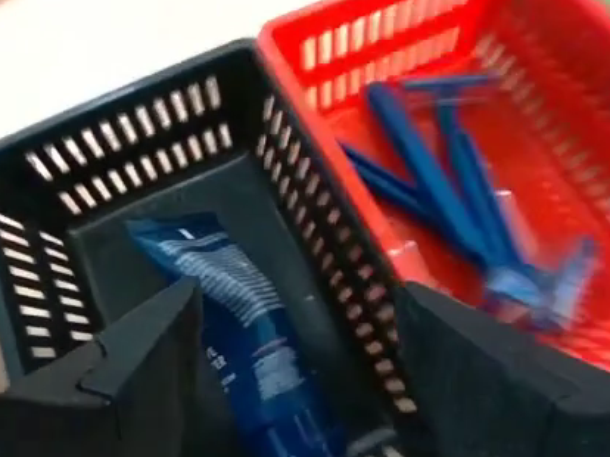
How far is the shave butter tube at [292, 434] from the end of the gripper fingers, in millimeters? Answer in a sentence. From the end effector fingertips to the shave butter tube at [292, 434] it is 58 mm.
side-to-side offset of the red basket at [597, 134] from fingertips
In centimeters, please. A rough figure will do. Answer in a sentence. I need to move sideways to line up with the red basket at [597, 134], and the move is 12 cm to the right.
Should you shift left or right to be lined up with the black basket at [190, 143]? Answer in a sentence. To reach the black basket at [190, 143], the hand has to go left.
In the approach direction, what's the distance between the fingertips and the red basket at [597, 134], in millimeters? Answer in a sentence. The gripper's remaining advance to be level with the red basket at [597, 134] is 82 mm.
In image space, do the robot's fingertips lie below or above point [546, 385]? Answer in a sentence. The robot's fingertips appear above point [546, 385] in the photo.
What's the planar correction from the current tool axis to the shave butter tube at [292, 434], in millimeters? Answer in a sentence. To line the gripper up with the shave butter tube at [292, 434] in its own frame, it should move 1 mm to the right and 56 mm down.
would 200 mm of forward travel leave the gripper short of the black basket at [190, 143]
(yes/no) No.
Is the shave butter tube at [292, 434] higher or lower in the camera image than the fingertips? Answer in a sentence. The shave butter tube at [292, 434] is lower in the camera image.
